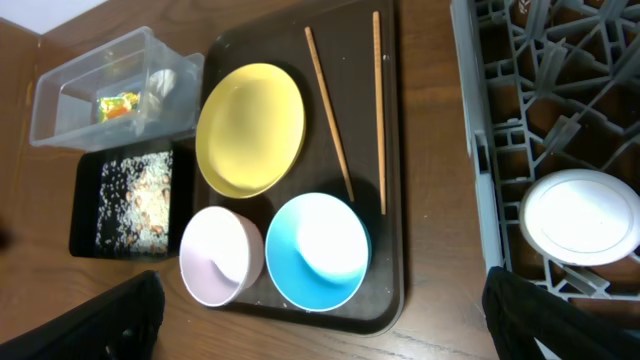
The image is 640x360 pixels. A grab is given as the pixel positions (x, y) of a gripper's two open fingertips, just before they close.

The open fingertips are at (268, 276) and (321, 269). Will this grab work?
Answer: Yes

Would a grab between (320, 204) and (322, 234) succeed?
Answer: No

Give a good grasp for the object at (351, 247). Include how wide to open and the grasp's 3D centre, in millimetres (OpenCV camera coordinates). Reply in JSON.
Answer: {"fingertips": [[315, 187], [326, 255]], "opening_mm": 77, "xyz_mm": [5, 48, 366]}

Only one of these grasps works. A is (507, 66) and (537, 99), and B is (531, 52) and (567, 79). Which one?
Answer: B

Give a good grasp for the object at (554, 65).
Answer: [[517, 87], [586, 37]]

